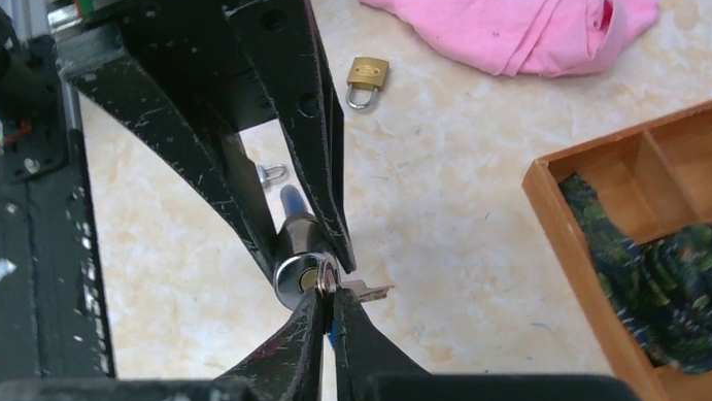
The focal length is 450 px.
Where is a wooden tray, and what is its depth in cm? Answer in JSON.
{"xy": [689, 145], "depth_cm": 38.1}
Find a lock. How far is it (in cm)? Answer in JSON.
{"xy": [368, 73], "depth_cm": 44.9}
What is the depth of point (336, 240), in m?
0.183
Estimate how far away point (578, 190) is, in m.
0.374
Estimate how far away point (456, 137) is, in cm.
42.3
